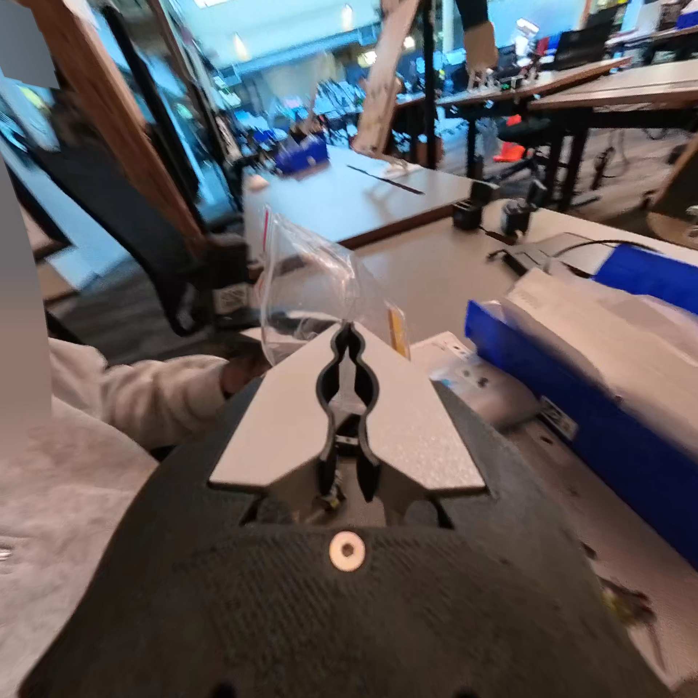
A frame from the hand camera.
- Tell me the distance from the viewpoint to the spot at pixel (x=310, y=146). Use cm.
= 176.3
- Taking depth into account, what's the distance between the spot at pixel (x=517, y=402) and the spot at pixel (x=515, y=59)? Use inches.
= 214.7
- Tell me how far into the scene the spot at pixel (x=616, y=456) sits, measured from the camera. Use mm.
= 240
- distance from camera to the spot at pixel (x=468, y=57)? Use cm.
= 221.9
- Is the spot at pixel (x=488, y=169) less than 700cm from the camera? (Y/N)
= Y
